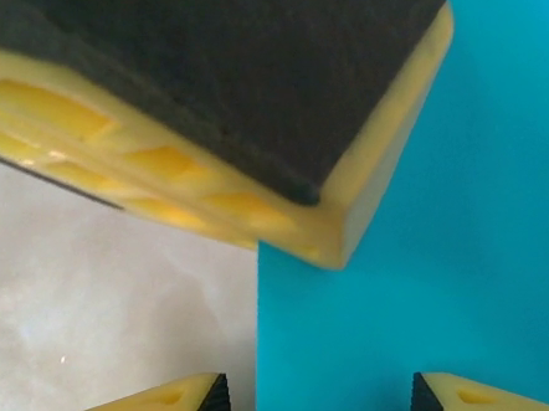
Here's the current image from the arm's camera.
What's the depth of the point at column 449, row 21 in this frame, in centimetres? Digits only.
6.2

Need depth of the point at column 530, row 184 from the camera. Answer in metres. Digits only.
0.119

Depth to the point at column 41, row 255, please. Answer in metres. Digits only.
0.118

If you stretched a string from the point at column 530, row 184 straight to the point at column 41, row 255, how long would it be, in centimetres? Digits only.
12.0

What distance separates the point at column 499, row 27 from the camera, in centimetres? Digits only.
12.6

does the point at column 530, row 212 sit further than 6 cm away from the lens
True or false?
true

